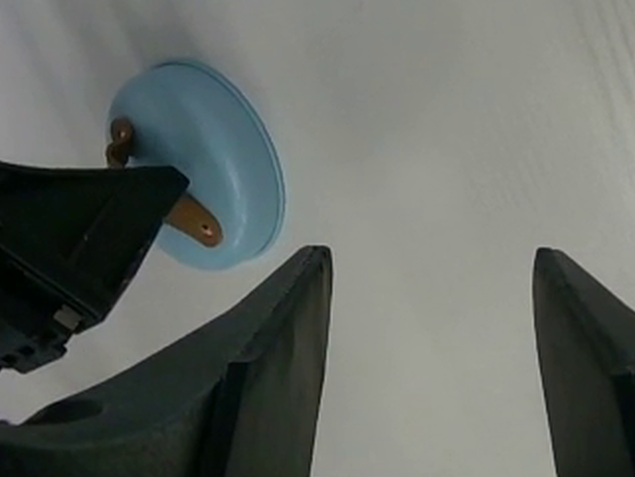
Q: In this picture, how far from the camera is the surface at (177,329) (cm)?
A: 50.2
Q: Tell me if the surface at (491,242) is nearer to the camera than 18 cm. Return a boolean.
A: false
Q: Quick one: the surface at (612,240) or the surface at (325,131), which is farther out from the camera?
A: surface at (325,131)
Q: Estimate the true distance between the surface at (448,159) and the surface at (491,242). I need it in cm.
A: 3.8
Q: What's the range from the camera to the surface at (448,159) (cm)?
A: 30.3
Q: Kindly provide the distance between the surface at (612,240) and the surface at (325,272). I need it in cm.
A: 15.7
Q: For my depth test, please say which of the surface at (347,343) and the surface at (325,272) is the farther object.
A: surface at (347,343)
Q: Determine the distance from the surface at (347,343) to the surface at (325,131). I need it in cm.
A: 11.3
